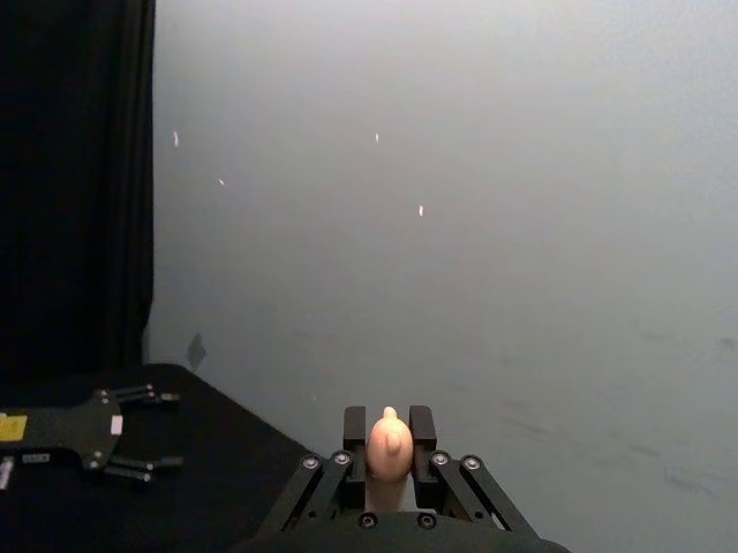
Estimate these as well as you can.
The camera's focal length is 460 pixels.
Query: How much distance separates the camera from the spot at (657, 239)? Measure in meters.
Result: Approximately 0.37 meters.
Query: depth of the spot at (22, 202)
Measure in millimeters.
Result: I'd estimate 843 millimeters.
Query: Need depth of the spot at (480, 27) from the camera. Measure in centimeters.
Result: Close to 46 centimeters.
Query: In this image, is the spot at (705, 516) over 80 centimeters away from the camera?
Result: Nope.
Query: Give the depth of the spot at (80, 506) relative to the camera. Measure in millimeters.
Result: 479 millimeters or so.
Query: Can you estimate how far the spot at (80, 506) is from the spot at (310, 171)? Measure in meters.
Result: Roughly 0.48 meters.
